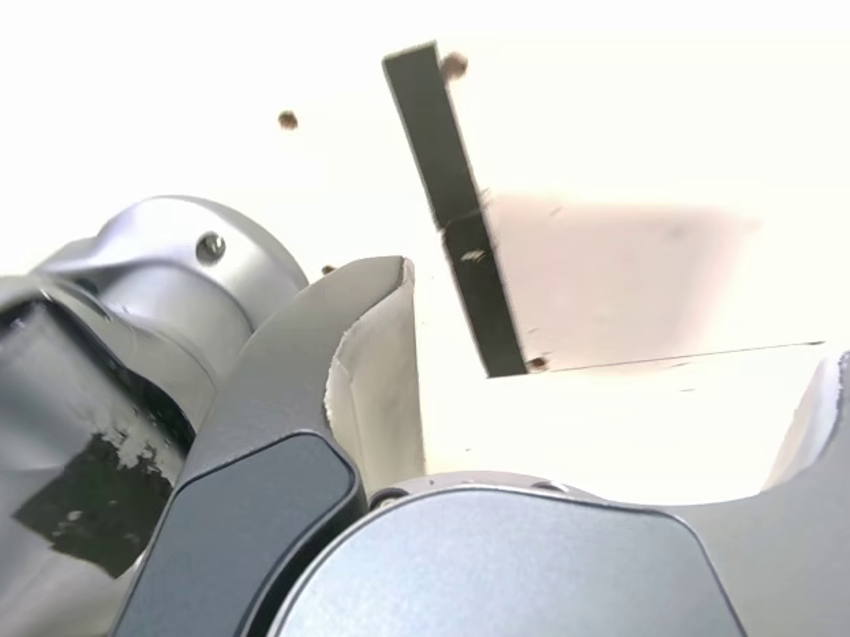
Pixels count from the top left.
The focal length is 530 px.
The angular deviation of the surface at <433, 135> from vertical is 90°.
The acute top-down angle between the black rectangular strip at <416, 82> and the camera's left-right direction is 72°.
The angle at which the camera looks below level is 51°.
